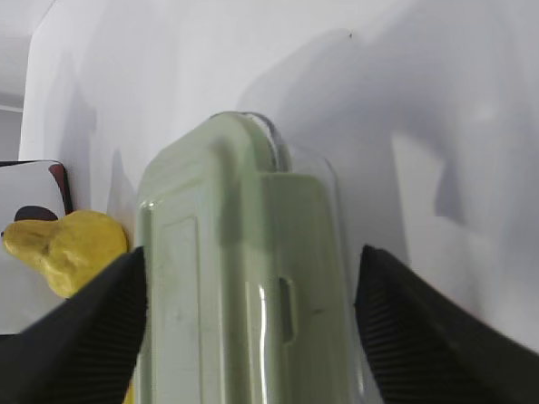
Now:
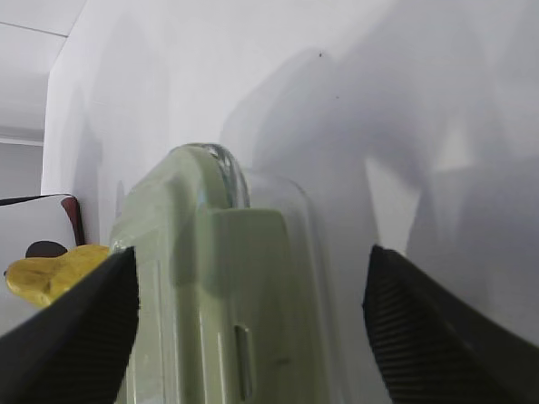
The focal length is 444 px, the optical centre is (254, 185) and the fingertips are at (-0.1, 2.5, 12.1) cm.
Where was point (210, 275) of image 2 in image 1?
[257, 233]
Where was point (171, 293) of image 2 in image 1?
[215, 252]
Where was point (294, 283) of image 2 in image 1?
[328, 243]
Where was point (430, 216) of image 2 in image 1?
[454, 187]
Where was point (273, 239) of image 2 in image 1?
[313, 203]
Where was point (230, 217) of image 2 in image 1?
[276, 180]
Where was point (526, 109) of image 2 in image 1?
out of view
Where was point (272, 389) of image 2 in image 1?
[309, 334]
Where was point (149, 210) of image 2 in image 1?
[188, 171]
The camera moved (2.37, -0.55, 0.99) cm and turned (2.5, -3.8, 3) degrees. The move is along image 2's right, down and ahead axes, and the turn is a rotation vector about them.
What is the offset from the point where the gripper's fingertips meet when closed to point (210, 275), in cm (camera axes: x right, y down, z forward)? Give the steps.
Match in image 1: (257, 233)
Lens distortion: small
Without the rotation = (257, 233) rotated by (-2.5, 3.8, -3) degrees = (290, 252)
Parallax in x = 290 - 210 = 80 px
Pixels from centre = 290 - 254 = 36 px
Depth = (focal length × move right - pixels from centre × move ahead) / parallax = (444 × 2.37 - 36 × 0.99) / 80 = (1052.28 - 35.64) / 80 = 1016.64 / 80 = 12.7 cm
Right of the camera = (x - centre x) × depth / focal length = (210 - 254) × 12.7 / 444 = -1.3 cm
Down from the camera = (y - centre y) × depth / focal length = (275 - 185) × 12.7 / 444 = 2.6 cm
From the fingertips = (right, down, depth) - fingertips = (-1.3, 2.6, 12.7) - (-0.1, 2.5, 12.1) = (-1.2, 0.1, 0.6) cm
Between the fingers? yes
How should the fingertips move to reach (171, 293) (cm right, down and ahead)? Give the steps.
Match in image 1: (215, 252)
Lens distortion: small
Without the rotation = (215, 252) rotated by (-2.5, 3.8, -3) degrees = (248, 273)
Parallax in x = 248 - 171 = 77 px
Pixels from centre = 248 - 254 = -6 px
Depth = (focal length × move right - pixels from centre × move ahead) / parallax = (444 × 2.37 - (-6) × 0.99) / 77 = (1052.28 - (-5.94)) / 77 = 1058.22 / 77 = 13.7 cm
Right of the camera = (x - centre x) × depth / focal length = (171 - 254) × 13.7 / 444 = -2.6 cm
Down from the camera = (y - centre y) × depth / focal length = (293 - 185) × 13.7 / 444 = 3.3 cm
From the fingertips = (right, down, depth) - fingertips = (-2.6, 3.3, 13.7) - (-0.1, 2.5, 12.1) = (-2.5, 0.8, 1.6) cm
Between the fingers? maybe
